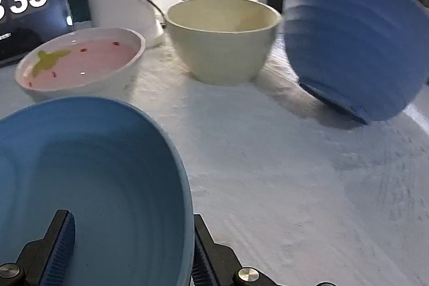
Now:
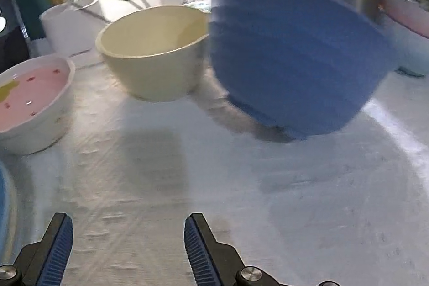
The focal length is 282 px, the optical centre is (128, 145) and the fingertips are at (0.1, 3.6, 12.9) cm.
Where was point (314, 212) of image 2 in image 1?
[379, 189]
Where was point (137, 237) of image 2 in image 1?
[221, 210]
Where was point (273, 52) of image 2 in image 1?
[357, 33]
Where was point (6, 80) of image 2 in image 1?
[57, 47]
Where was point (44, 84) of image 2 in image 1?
[97, 57]
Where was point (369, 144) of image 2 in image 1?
[411, 137]
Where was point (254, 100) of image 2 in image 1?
[335, 77]
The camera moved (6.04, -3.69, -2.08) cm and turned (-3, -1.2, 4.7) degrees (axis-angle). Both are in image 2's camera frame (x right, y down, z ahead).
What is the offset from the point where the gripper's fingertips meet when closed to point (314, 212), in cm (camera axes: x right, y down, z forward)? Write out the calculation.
Match in image 1: (379, 189)
Lens distortion: too large to triangulate
Estimated depth: about 16.1 cm
Right of the camera: about 12.9 cm
Down from the camera: about 4.7 cm
From the fingertips = (right, down, depth) - fingertips = (12.9, 4.7, 16.1) - (0.1, 3.6, 12.9) = (12.8, 1.1, 3.2) cm
Between the fingers? no
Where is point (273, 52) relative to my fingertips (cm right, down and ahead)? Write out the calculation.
Match in image 1: (357, 33)
Lens distortion: too large to triangulate
Estimated depth: about 13.8 cm
Right of the camera: about 8.2 cm
Down from the camera: about -5.3 cm
From the fingertips = (right, down, depth) - fingertips = (8.2, -5.3, 13.8) - (0.1, 3.6, 12.9) = (8.1, -8.9, 0.9) cm
Between the fingers? no
